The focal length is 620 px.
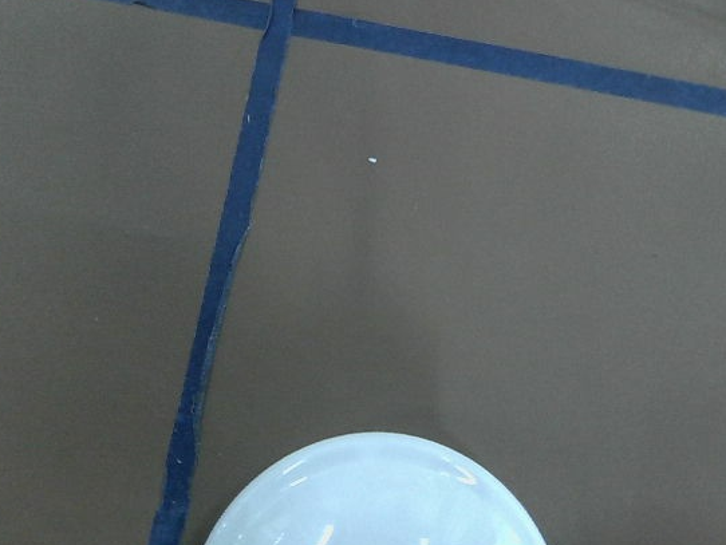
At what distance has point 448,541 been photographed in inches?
7.40

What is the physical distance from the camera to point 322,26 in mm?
213

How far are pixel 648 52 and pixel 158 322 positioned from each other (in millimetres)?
189

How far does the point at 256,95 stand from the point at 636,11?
136 mm

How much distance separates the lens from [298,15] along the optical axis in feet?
0.701

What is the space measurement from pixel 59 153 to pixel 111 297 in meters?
0.052

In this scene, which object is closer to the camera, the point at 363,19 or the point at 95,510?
the point at 95,510

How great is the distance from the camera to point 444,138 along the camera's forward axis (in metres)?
0.209

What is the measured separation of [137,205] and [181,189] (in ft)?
0.050

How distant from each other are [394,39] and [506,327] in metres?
0.105

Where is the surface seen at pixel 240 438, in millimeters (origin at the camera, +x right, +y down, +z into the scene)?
(-38, 52, 195)

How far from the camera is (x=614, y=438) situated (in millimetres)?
198

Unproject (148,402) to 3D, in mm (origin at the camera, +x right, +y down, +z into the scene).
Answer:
(-67, 41, 196)

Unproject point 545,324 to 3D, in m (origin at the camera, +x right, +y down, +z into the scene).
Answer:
(0.059, 0.017, 0.202)

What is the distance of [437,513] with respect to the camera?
0.188 metres

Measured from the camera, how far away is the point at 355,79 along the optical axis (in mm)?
211

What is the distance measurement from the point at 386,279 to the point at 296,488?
70mm

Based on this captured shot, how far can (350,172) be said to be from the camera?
0.207m

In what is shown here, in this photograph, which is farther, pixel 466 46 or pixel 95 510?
pixel 466 46

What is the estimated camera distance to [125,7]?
213 millimetres
